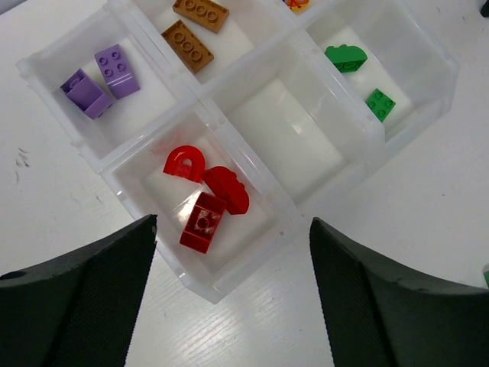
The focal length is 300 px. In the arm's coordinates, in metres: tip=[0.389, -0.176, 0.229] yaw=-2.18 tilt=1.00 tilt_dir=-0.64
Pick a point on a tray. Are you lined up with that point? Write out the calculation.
Tray: pixel (336, 180)
Spot straight below the gripper: (233, 220)
Gap right in the picture ≈ 0.117 m
Gap up in the picture ≈ 0.047 m
Picture right, in the arm's axes = (cos(yaw), sin(yaw)) = (cos(-2.18), sin(-2.18)) = (-0.572, -0.820)
Picture up, in the arm's axes = (-sin(yaw), cos(yaw)) = (0.820, -0.572)
Move = gap right × picture right + gap up × picture up = 0.117 × (-0.572, -0.820) + 0.047 × (0.820, -0.572) = (-0.028, -0.123) m
Target = tip + move = (0.389, -0.176) + (-0.028, -0.123) = (0.361, -0.299) m
Distance to move = √((-0.028)² + (-0.123)²) = 0.126 m
Lined up (within 0.02 m)? 0.126 ≥ 0.02, so no
